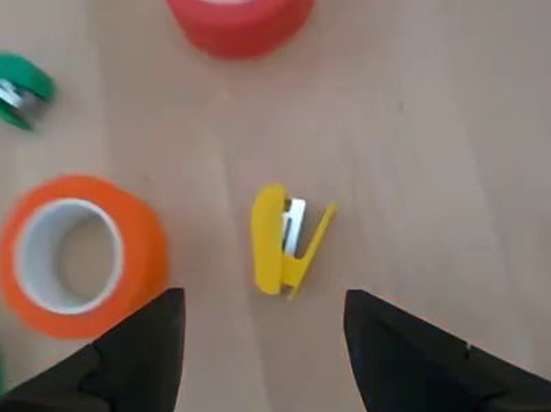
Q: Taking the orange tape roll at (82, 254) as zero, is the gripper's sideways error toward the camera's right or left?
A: Right
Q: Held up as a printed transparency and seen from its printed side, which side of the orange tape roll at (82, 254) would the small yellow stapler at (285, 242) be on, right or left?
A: Right
